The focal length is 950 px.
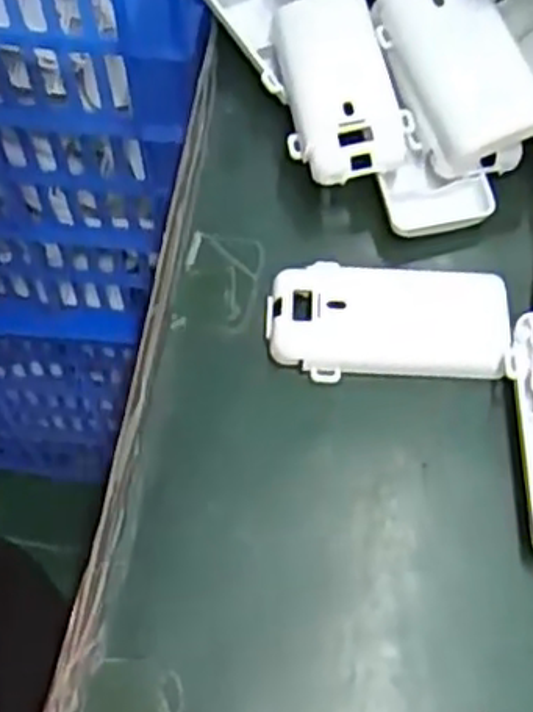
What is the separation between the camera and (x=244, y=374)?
1.238ft

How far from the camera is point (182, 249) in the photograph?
1.328 ft

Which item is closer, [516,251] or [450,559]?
[450,559]

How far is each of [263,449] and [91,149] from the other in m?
0.320

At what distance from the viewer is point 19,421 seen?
40.44 inches

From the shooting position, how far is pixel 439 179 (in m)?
0.404

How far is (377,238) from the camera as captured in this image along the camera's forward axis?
411 mm

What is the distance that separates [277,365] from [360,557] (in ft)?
0.266

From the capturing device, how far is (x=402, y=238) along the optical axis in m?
0.406

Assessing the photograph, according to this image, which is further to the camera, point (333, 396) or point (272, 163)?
point (272, 163)

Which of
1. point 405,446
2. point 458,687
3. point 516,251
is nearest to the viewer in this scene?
point 458,687

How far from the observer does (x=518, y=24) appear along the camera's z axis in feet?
1.351

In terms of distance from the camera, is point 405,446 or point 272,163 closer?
point 405,446

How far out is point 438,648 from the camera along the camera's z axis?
33.6 centimetres

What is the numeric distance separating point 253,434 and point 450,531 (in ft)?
0.268

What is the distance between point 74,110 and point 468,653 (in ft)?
1.196

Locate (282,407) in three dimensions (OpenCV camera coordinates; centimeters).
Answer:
(0.6, 2.0, 37.4)

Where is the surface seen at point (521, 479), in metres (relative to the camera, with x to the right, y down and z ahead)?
(0.095, 0.046, 0.360)

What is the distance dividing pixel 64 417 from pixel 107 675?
0.672 m

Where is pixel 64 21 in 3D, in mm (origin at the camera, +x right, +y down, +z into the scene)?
(-109, -181, 508)

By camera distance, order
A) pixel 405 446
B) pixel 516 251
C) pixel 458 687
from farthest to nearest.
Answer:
pixel 516 251 → pixel 405 446 → pixel 458 687

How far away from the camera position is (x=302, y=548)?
35.0 centimetres

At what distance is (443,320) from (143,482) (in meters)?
0.133
